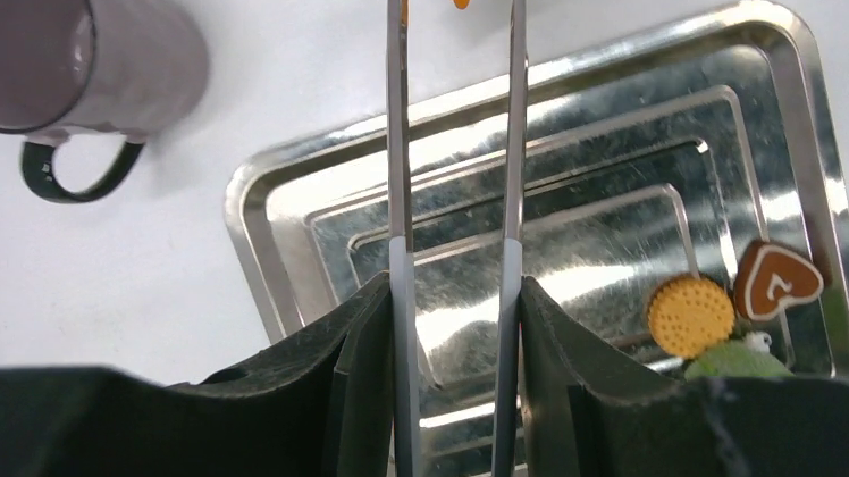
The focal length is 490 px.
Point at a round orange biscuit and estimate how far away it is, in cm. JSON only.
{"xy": [691, 307], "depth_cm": 28.4}
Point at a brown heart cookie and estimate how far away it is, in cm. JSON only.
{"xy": [779, 283], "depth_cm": 28.1}
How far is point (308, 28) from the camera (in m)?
0.286
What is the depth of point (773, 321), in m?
0.293
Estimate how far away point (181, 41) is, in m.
0.268
